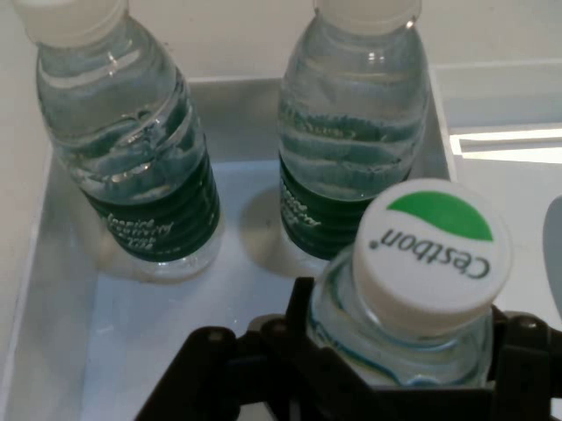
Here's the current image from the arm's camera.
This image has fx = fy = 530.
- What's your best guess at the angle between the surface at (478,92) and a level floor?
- About 85 deg.
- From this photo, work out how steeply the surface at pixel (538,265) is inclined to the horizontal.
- About 7 deg.
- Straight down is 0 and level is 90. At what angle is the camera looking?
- About 28 deg.
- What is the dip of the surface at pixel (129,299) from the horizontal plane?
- About 1 deg.
